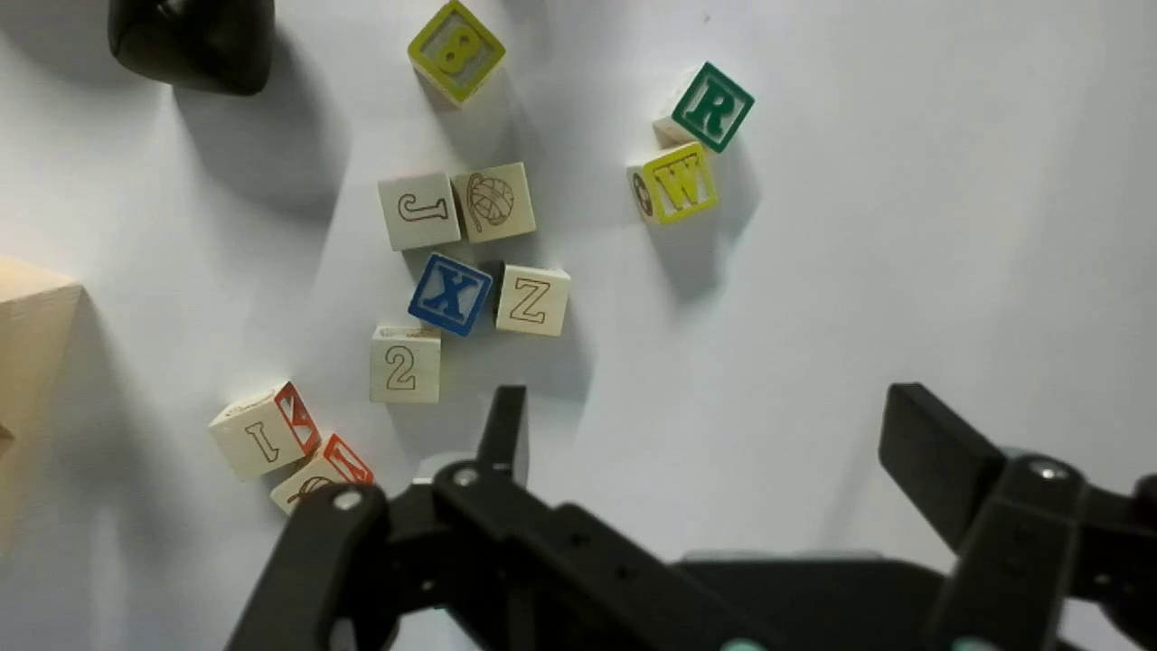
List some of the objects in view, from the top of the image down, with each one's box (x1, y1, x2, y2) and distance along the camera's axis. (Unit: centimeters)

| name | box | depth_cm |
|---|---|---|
| wooden letter block | [409, 0, 505, 106] | 27.2 |
| black glossy object | [108, 0, 275, 95] | 25.1 |
| wooden letter block | [654, 62, 754, 153] | 29.5 |
| wooden letter block | [628, 142, 719, 224] | 30.0 |
| wooden letter block | [454, 162, 536, 243] | 28.7 |
| wooden letter block | [378, 173, 461, 251] | 28.2 |
| wooden letter block | [409, 253, 493, 336] | 29.1 |
| wooden letter block | [0, 258, 81, 555] | 26.2 |
| wooden letter block | [495, 265, 570, 336] | 29.9 |
| wooden letter block | [371, 326, 441, 403] | 29.5 |
| wooden letter block | [209, 382, 320, 480] | 29.0 |
| wooden letter block | [270, 434, 373, 514] | 30.5 |

